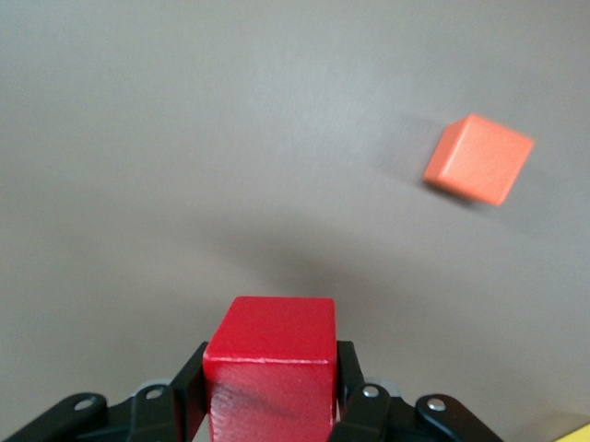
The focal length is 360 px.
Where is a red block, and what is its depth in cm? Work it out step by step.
Position in the image: (269, 359)
Edges: (204, 369), (336, 369)
Size in the image = 336 - 204 = 132 px
True size ≈ 4.8 cm
Depth = focal length * true size / size in the image = 360 * 4.8 / 132 = 13.1 cm
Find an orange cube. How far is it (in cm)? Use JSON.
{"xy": [480, 156], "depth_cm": 24.7}
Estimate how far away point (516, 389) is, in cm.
31.6
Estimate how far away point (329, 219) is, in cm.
30.9
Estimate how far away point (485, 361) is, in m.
0.315
